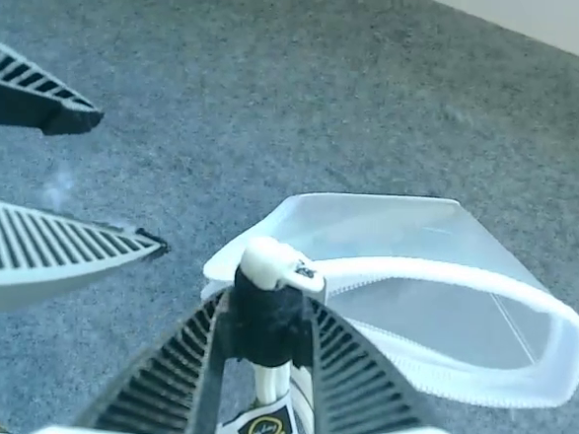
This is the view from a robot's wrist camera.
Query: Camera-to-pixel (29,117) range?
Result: 0.134 m
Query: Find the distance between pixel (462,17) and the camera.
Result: 0.437 m
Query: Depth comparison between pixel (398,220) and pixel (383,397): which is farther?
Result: pixel (398,220)
